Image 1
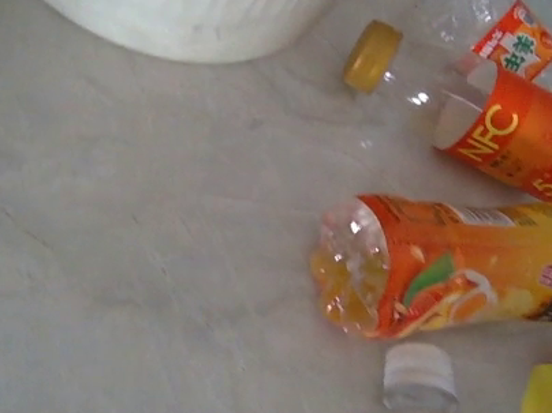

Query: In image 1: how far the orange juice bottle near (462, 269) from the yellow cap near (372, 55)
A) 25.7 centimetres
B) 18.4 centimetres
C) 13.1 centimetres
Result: C
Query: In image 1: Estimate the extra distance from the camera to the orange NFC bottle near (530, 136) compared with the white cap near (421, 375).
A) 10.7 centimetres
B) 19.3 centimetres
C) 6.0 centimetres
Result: C
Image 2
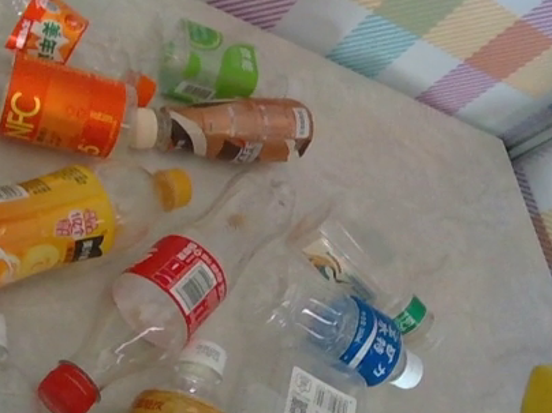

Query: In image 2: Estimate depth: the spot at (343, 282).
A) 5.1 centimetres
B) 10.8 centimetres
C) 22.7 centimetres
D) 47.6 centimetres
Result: D
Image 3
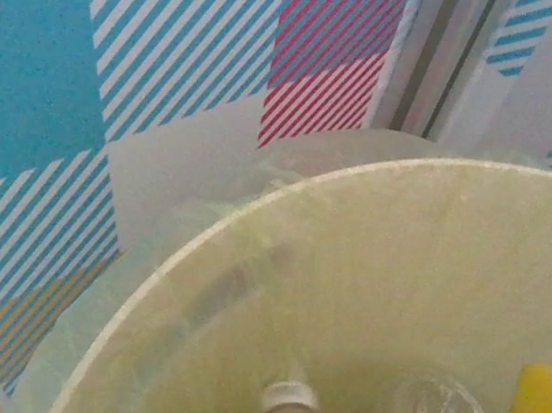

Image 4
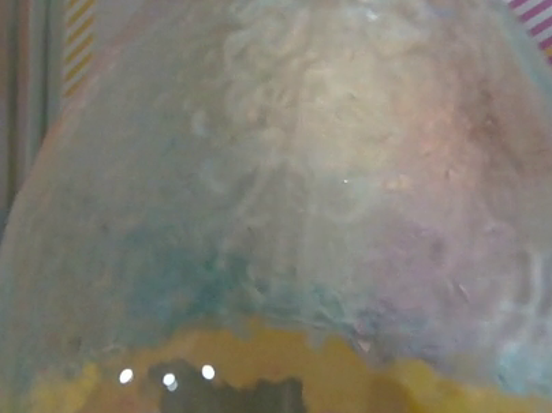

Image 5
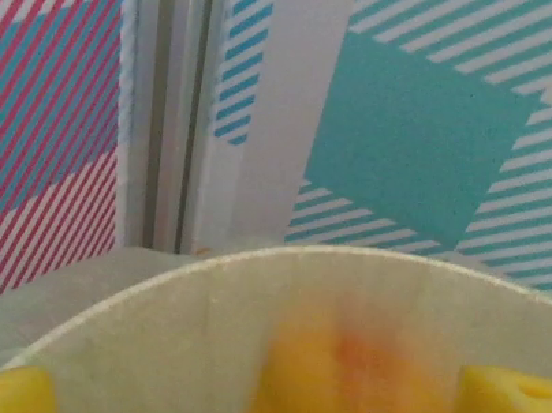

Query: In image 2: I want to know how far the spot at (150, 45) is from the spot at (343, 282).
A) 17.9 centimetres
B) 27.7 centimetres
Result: B
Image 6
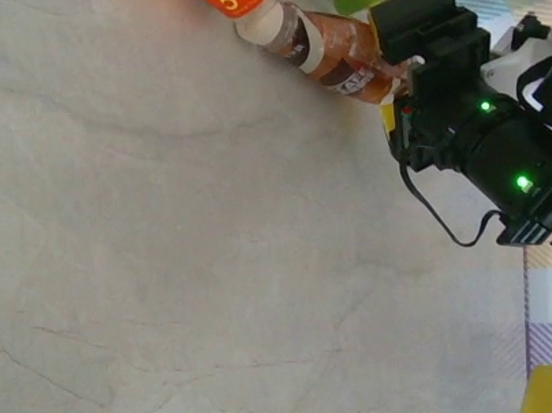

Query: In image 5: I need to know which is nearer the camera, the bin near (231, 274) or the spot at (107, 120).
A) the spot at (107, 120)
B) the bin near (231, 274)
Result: B
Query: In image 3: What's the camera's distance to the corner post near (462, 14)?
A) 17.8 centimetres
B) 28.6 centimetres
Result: B
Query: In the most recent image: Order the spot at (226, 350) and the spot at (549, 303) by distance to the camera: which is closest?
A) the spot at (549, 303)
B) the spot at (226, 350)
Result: B
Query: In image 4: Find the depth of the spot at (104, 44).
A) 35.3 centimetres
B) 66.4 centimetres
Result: A
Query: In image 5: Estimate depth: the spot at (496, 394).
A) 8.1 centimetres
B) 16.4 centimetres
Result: A
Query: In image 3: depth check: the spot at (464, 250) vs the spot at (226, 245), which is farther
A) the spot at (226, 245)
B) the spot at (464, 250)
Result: B
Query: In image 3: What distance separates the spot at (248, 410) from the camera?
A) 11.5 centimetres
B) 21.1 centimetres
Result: B
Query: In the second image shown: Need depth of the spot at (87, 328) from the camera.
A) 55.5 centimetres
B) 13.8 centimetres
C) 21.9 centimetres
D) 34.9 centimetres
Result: D
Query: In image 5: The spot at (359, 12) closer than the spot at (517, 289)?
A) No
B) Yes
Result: A
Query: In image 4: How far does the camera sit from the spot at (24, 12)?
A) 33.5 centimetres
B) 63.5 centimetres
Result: A
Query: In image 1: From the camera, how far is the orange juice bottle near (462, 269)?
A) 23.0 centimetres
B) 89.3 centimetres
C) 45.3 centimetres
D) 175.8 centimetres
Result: A
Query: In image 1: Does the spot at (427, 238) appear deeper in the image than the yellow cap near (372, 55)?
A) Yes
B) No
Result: B
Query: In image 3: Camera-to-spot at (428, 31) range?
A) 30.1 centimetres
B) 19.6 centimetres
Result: A
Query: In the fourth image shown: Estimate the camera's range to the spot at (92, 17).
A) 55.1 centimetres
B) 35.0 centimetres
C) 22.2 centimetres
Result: B
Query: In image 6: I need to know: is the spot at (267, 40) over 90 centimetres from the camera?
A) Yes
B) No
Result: B
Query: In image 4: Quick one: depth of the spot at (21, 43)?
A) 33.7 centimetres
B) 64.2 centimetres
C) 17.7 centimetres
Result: A
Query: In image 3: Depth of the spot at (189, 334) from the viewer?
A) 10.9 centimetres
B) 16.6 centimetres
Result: B
